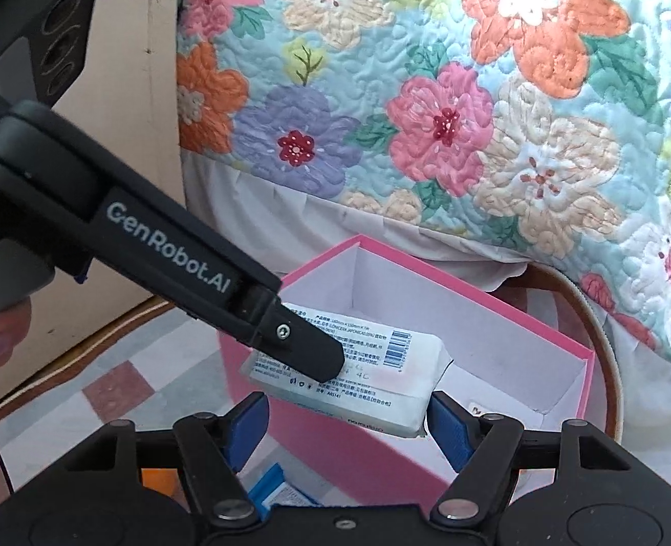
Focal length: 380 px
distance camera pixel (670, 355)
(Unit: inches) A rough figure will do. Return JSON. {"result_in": 9}
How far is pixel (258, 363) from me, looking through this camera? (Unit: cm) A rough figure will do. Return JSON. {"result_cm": 16}
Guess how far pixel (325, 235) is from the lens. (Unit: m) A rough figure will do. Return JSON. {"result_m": 0.49}
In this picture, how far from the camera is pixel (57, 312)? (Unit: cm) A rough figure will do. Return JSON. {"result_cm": 36}
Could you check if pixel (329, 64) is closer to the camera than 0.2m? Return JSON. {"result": false}
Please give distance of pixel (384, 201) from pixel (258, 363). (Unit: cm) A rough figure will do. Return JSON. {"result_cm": 35}
